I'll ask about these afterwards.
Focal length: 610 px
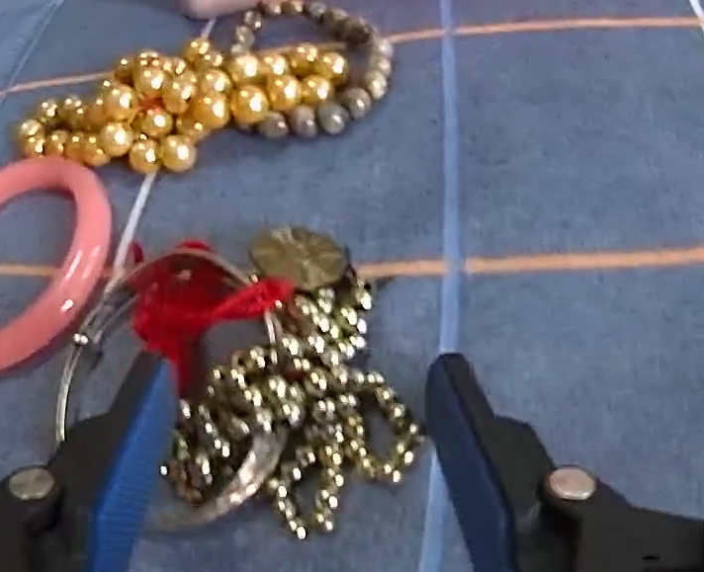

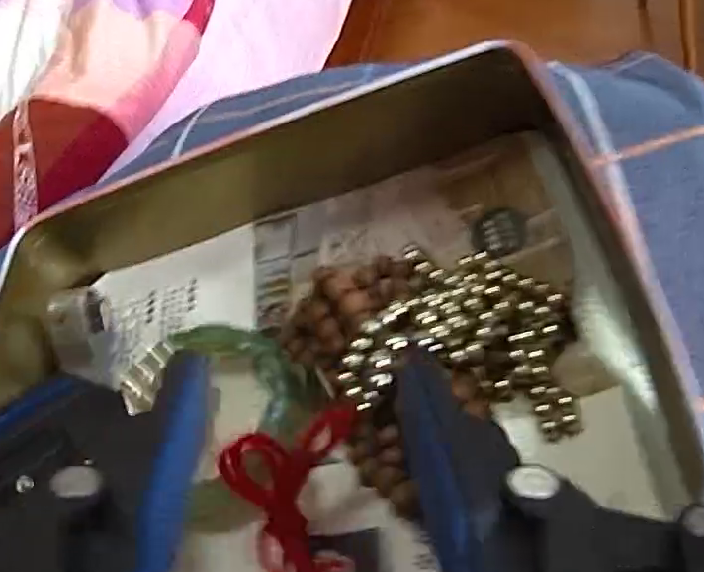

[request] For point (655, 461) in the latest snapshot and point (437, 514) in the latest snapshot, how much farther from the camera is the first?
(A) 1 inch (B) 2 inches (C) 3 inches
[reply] B
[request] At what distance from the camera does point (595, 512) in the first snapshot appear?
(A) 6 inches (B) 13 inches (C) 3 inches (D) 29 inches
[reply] C
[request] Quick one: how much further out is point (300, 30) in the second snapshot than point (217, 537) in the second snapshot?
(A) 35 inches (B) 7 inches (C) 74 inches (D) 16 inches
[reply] A
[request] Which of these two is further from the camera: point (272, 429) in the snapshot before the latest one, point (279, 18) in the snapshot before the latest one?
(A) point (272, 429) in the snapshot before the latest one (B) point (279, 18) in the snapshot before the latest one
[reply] B
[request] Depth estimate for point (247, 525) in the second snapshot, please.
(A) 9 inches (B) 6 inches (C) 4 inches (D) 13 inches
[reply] B
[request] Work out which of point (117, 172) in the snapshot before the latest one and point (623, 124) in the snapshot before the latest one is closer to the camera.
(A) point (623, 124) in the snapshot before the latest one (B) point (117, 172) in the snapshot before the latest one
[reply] A
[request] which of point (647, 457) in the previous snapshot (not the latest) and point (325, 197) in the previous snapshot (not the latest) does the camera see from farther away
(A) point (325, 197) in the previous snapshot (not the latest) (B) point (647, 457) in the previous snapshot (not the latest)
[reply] A
